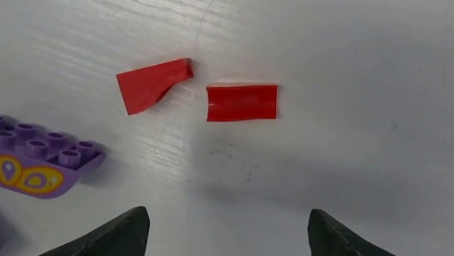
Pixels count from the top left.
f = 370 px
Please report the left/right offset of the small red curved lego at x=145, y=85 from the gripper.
My estimate is 3.9 cm left.

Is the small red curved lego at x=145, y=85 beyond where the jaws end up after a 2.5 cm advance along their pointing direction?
yes

